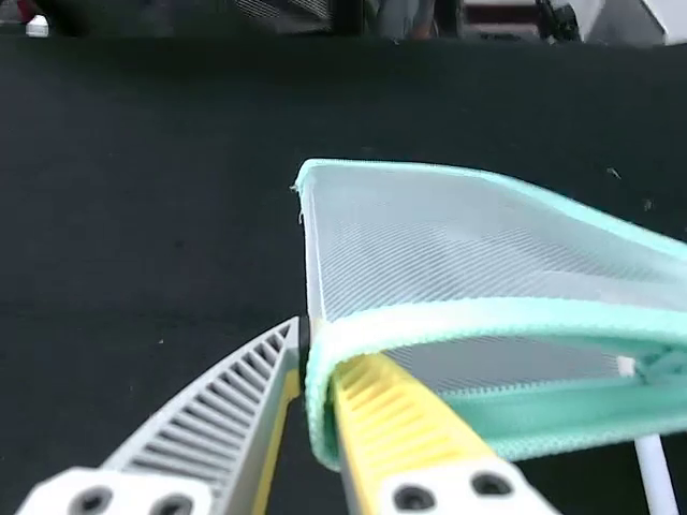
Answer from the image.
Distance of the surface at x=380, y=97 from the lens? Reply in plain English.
From where the picture was taken, the surface at x=380, y=97 is about 420 mm away.
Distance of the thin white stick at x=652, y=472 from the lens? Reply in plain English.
From where the picture was taken, the thin white stick at x=652, y=472 is about 253 mm away.
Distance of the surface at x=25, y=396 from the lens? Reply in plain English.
From where the picture was taken, the surface at x=25, y=396 is about 277 mm away.
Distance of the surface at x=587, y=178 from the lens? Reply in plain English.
From where the picture was taken, the surface at x=587, y=178 is about 369 mm away.
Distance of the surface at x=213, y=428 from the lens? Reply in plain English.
From where the picture was taken, the surface at x=213, y=428 is about 86 mm away.
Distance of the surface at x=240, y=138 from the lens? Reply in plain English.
From where the picture was taken, the surface at x=240, y=138 is about 392 mm away.
